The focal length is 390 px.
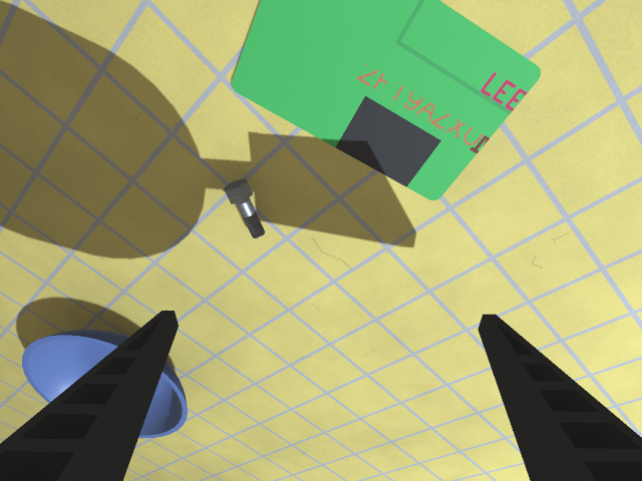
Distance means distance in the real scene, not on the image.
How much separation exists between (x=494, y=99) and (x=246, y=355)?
0.568 feet

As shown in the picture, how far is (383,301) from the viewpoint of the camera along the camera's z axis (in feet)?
0.591

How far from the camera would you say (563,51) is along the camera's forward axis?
0.378 ft

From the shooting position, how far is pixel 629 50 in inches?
4.45

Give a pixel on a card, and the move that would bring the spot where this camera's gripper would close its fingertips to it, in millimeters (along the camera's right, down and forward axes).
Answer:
[385,82], offset (19, -79, -7)

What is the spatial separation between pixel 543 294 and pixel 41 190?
223mm

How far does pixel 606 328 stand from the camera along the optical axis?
173 mm

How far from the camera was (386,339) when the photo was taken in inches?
7.66

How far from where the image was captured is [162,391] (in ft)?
0.781

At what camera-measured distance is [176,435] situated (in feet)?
0.912

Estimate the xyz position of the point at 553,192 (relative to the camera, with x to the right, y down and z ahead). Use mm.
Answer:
(84, -17, 140)

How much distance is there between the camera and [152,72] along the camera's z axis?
134 mm

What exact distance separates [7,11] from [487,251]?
193 millimetres

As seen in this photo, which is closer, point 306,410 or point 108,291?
point 108,291

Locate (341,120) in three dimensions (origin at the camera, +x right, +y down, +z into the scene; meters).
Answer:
(0.007, -0.042, 0.134)

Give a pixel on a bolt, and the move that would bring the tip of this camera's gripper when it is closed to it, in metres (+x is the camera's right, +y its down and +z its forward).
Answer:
(245, 204), offset (-0.032, -0.041, 0.019)

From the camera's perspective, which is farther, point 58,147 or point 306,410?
point 306,410

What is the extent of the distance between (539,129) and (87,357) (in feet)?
0.844

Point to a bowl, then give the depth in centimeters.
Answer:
(79, 357), 22.9 centimeters

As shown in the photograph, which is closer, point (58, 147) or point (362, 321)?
point (58, 147)
